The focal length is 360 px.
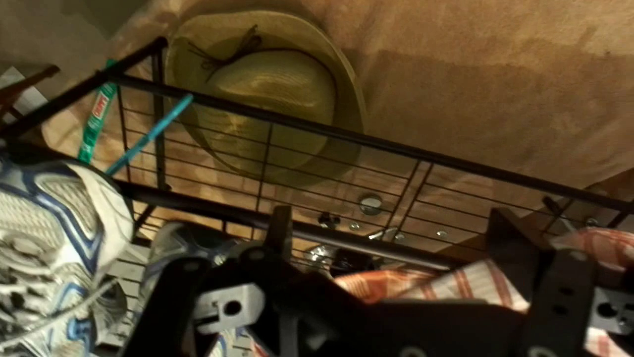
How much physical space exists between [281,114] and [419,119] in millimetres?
237

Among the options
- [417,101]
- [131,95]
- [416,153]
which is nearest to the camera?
[416,153]

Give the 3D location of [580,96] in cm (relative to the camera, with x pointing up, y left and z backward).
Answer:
(11.7, -36.4, -50.9)

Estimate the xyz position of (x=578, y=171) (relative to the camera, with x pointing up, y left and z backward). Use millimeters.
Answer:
(14, -412, -578)

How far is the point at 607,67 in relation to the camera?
0.48 meters

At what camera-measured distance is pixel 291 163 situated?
57.0cm

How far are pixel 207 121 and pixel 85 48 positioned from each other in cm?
120.1

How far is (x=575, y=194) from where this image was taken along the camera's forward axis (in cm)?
44.8

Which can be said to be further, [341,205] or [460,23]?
[341,205]

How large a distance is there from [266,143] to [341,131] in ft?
0.45

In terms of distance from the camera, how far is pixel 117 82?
1.393 ft

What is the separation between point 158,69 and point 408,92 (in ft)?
1.23

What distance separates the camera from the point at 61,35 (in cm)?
136.6

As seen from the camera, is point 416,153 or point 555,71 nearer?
point 416,153

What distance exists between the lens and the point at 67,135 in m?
0.68

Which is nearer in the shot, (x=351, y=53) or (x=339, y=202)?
(x=351, y=53)

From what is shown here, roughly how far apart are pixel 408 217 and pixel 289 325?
2.002ft

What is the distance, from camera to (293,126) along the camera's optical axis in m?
0.43

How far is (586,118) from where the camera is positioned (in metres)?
0.53

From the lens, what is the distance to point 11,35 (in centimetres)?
139.2

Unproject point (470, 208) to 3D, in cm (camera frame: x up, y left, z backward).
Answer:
(-5.0, -26.9, -64.8)

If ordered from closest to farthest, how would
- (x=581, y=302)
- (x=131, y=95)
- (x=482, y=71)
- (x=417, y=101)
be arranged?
(x=581, y=302)
(x=482, y=71)
(x=417, y=101)
(x=131, y=95)

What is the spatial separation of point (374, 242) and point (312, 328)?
0.22 meters
